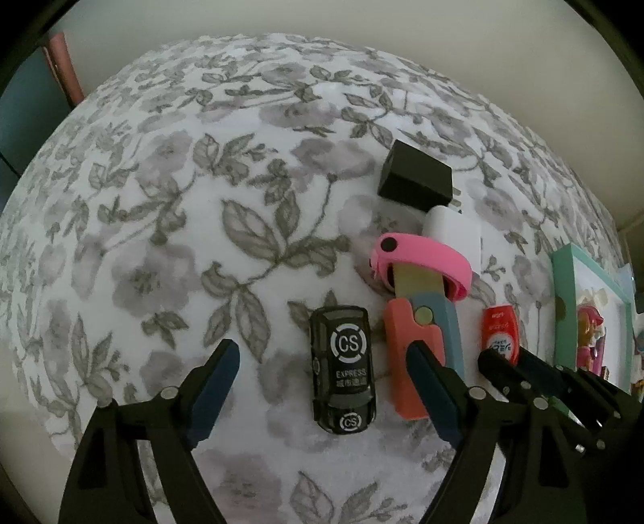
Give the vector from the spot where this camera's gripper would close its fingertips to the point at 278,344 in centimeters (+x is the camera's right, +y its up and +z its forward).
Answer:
(-2.4, -0.4, 0.6)

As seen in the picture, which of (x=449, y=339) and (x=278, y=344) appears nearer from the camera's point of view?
(x=449, y=339)

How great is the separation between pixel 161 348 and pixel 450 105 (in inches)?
16.05

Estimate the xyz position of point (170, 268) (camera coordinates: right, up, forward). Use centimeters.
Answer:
(-10.1, 0.6, 14.4)

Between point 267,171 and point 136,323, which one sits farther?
point 267,171

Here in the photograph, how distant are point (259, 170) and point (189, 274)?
9.3 cm

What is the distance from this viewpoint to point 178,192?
163mm

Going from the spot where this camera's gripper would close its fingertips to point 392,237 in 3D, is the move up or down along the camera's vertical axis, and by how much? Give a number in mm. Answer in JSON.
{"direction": "up", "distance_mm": 54}

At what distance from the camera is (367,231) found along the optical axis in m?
0.165

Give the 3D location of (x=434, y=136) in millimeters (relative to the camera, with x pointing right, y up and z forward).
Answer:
(119, 147, 208)

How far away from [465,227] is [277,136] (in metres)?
0.167

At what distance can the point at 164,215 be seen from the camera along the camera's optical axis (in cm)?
15.6

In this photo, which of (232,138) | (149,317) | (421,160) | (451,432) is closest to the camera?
(451,432)

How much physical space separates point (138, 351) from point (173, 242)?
0.079 meters

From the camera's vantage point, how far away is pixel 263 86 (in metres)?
0.219

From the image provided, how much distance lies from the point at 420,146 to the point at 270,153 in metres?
0.138

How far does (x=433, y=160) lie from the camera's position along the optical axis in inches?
6.33

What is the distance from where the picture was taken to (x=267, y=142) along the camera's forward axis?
0.603 feet

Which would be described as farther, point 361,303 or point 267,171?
point 267,171

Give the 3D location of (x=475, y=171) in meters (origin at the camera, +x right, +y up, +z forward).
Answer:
(0.155, 0.107, 0.198)

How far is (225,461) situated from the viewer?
0.360ft

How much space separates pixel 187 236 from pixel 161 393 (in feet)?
0.377

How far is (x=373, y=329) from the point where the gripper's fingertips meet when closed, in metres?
0.035

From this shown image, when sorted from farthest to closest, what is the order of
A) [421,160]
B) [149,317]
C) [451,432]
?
[421,160] > [149,317] > [451,432]

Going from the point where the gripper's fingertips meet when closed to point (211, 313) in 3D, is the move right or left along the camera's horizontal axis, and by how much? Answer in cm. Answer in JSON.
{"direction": "left", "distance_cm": 6.6}

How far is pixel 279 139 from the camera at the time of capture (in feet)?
0.611

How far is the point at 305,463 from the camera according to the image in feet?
0.377
